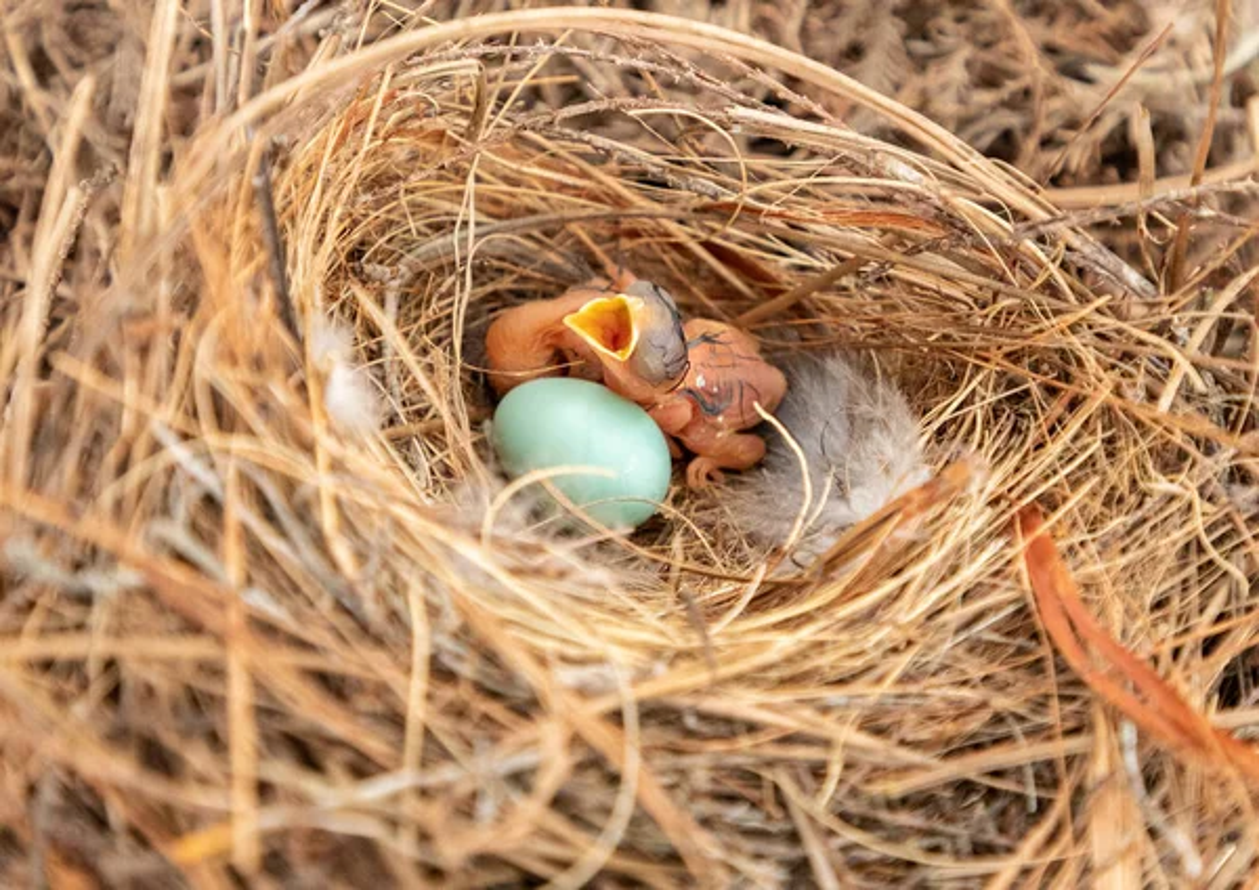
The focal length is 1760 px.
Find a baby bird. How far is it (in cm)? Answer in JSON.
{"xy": [649, 366], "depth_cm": 19.1}
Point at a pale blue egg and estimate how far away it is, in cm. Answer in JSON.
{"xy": [586, 446], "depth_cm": 19.2}
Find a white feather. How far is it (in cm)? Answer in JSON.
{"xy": [834, 454], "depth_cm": 20.3}
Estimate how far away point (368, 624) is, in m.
0.154
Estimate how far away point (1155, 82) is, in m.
0.227
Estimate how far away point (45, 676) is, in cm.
14.9
